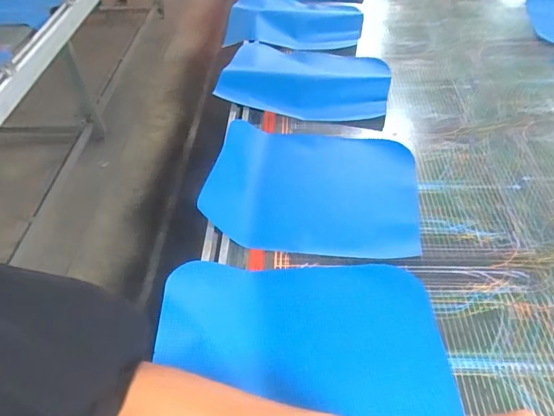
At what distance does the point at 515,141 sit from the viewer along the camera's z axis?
1050 mm

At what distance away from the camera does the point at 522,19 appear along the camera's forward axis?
1.53m

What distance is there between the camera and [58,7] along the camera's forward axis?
5.971 feet

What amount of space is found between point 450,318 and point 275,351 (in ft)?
1.01

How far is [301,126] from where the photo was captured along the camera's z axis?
1.13 metres

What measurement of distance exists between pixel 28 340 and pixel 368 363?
22.55 inches

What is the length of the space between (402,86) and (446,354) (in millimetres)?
810

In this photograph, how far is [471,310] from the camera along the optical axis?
2.397 feet

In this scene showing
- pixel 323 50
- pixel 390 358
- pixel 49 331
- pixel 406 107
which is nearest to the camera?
pixel 49 331

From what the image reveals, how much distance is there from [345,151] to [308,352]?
1.724ft

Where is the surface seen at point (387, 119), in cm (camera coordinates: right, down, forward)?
(29.4, -23.6, 112.1)

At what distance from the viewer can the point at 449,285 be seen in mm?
767

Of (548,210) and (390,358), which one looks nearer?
(390,358)

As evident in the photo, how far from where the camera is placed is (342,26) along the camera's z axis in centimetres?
151.9

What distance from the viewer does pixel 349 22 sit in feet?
5.01

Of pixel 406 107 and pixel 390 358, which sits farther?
pixel 406 107

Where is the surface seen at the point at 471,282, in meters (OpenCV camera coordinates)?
(0.355, 0.137, 0.769)

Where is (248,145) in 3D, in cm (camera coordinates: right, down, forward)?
(-7.1, -15.6, 105.6)

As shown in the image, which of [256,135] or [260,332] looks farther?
[256,135]

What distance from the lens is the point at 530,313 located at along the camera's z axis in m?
0.73

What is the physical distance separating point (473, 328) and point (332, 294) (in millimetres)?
244

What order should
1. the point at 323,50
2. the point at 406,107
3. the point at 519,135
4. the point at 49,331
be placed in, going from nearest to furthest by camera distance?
the point at 49,331
the point at 519,135
the point at 406,107
the point at 323,50
